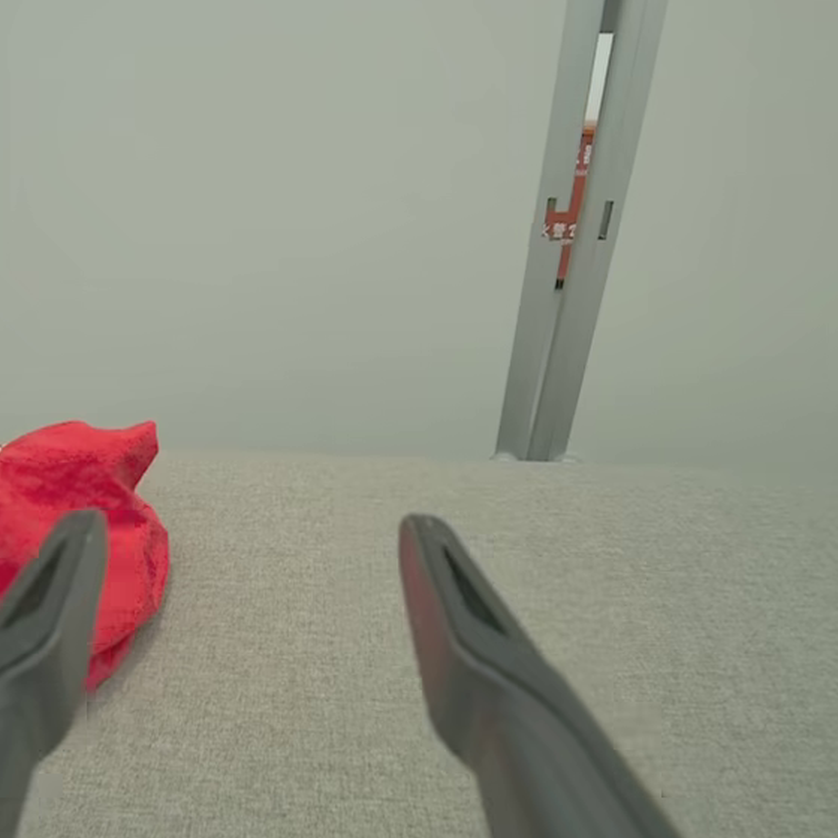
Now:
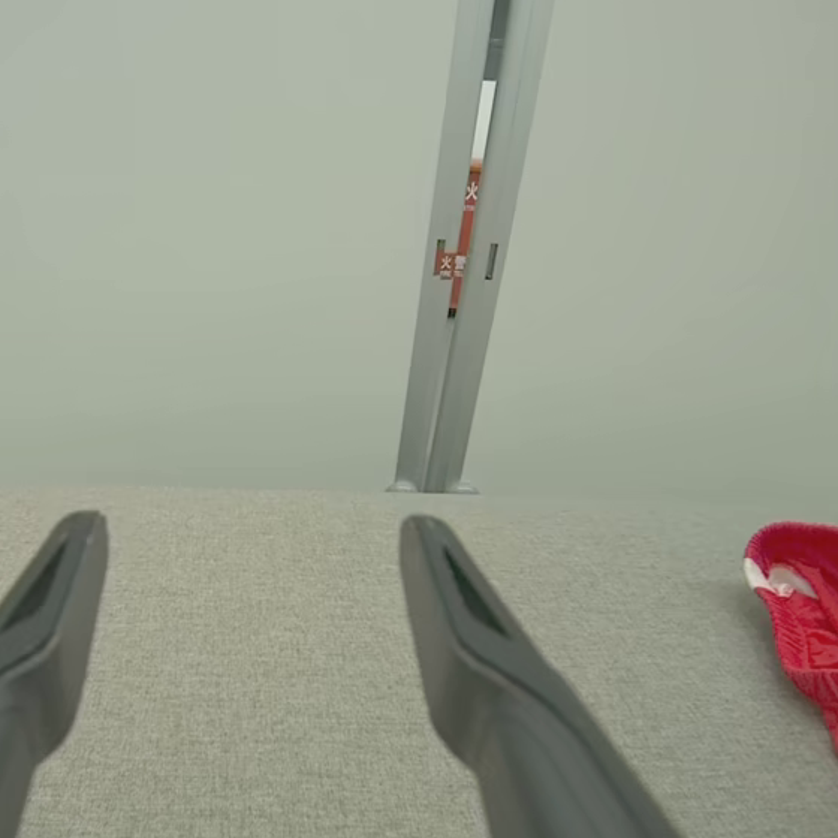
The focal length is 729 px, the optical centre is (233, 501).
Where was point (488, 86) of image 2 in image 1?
[604, 40]
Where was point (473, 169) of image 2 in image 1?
[586, 132]
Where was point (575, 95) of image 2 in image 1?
[704, 38]
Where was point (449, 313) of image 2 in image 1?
[557, 281]
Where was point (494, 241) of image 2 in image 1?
[609, 199]
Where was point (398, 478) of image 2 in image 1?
[499, 447]
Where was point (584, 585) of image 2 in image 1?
[716, 555]
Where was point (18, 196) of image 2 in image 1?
[118, 165]
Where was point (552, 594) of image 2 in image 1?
[682, 564]
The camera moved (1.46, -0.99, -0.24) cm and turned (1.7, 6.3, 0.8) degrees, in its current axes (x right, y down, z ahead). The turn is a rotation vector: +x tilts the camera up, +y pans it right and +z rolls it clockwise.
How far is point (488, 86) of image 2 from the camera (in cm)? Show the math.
Same point in image 1: (604, 40)
Lens distortion: too large to triangulate
Depth by eye ≈ 66.2 cm
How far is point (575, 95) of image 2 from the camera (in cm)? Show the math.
Same point in image 1: (704, 38)
Lens distortion: too large to triangulate
Depth by eye ≈ 65.6 cm
